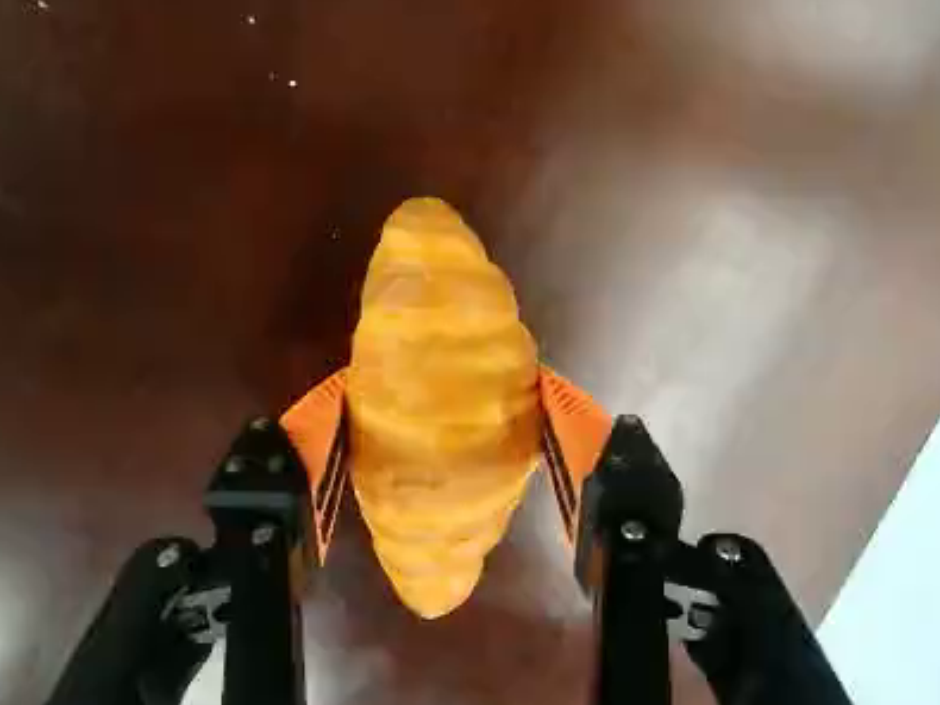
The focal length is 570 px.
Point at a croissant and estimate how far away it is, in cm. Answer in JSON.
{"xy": [446, 410], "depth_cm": 16.2}
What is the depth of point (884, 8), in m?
0.21
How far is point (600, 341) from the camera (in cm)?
21.7
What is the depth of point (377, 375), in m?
0.17
